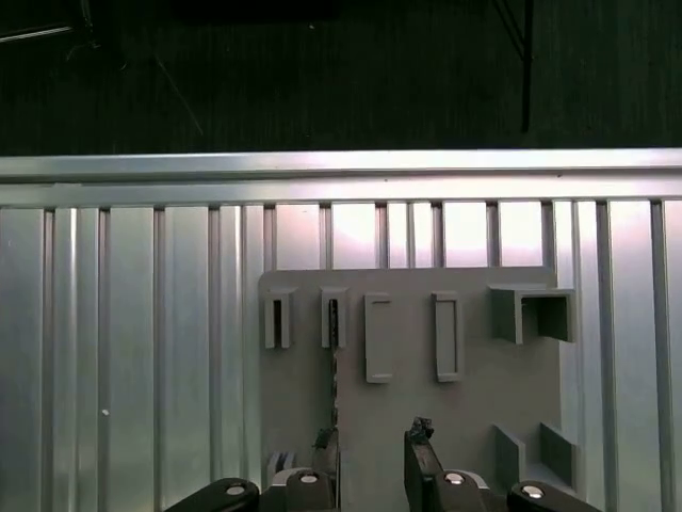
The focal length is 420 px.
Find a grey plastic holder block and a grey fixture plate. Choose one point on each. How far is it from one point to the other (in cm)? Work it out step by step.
Grey plastic holder block: at (449, 322), depth ≈ 28.4 cm
Grey fixture plate: at (434, 349), depth ≈ 29.1 cm
Gap across the image ≈ 2.1 cm
Depth gap = 29.1 − 28.4 = 0.7 cm
Straight-line distance = √(gap across the image² + depth gap²) = √(2.1² + 0.7²) = 2.2 cm
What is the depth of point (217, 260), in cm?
30.1
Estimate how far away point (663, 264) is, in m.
0.303
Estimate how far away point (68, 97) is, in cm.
113.4
